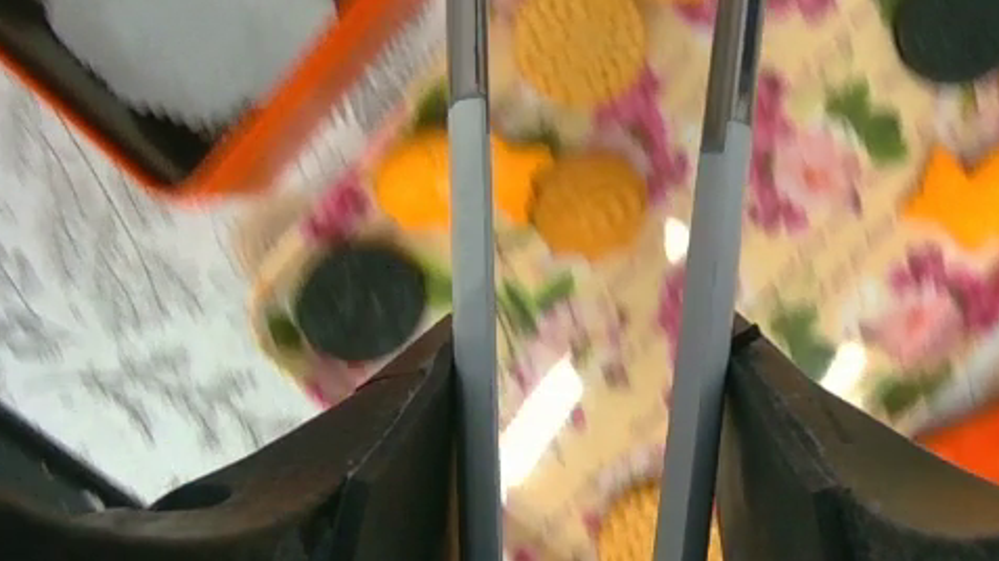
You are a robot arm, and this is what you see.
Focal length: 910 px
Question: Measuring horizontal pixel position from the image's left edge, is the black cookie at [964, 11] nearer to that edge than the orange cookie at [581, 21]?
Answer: No.

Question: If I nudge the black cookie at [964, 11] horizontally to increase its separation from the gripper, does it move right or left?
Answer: Right.

